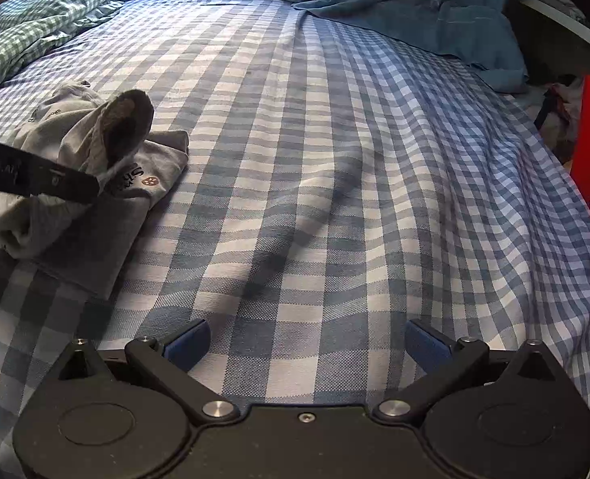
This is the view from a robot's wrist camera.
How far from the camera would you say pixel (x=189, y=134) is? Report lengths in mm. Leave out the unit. 300
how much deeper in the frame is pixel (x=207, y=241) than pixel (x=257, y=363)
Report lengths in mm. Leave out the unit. 48
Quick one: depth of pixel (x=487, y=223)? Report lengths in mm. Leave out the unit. 298
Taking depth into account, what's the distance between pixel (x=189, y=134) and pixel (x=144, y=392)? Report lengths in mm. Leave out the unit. 297
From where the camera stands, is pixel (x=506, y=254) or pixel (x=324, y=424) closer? pixel (x=324, y=424)
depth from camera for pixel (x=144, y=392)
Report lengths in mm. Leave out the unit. 56
